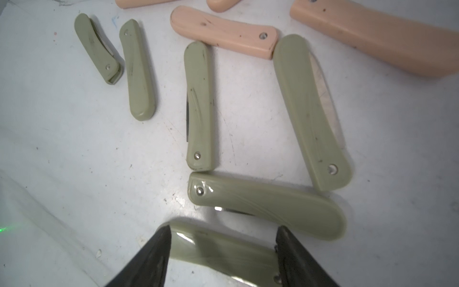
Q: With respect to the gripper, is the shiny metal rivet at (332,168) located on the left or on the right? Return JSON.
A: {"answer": "right"}
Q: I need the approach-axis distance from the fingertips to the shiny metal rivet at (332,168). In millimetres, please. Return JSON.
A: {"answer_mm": 16}
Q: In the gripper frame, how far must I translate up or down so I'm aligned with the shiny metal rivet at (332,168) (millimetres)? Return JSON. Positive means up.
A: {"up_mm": 34}
